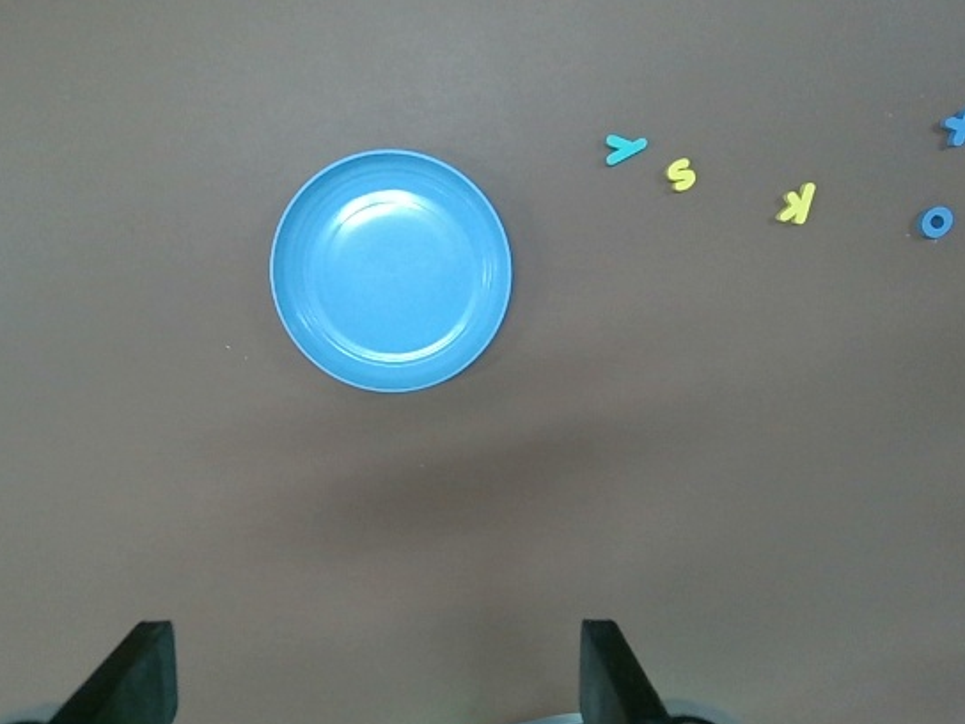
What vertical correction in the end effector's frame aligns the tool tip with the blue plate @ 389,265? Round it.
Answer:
12 centimetres up
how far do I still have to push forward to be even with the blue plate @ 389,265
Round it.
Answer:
43 centimetres
